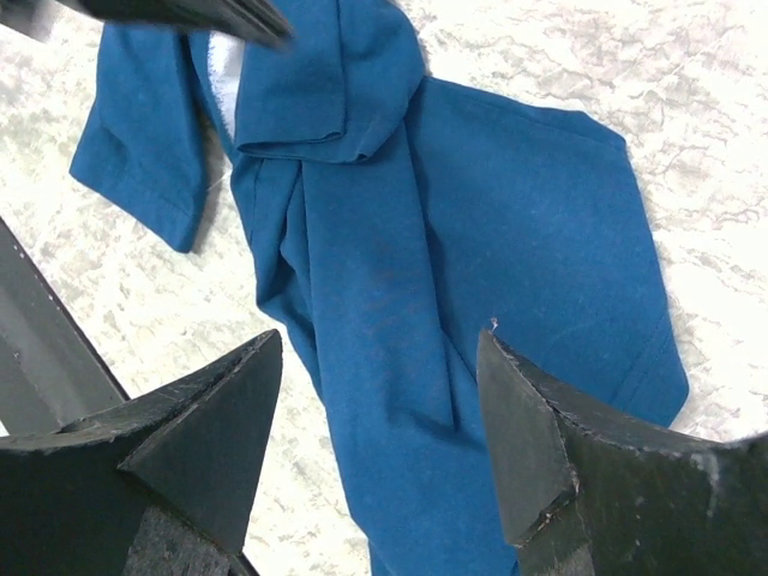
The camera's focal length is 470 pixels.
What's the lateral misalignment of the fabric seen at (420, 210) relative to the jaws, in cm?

right 1.9cm

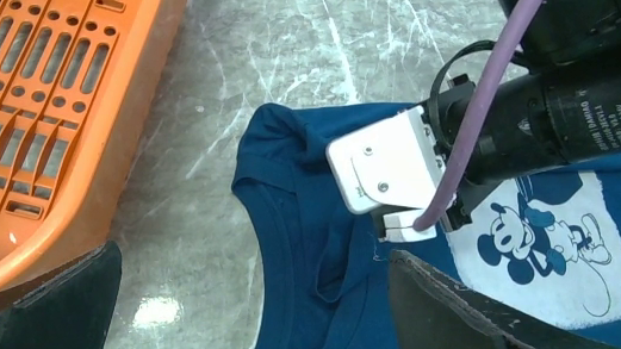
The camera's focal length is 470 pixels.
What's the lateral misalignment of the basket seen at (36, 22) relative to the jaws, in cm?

left 19.4cm

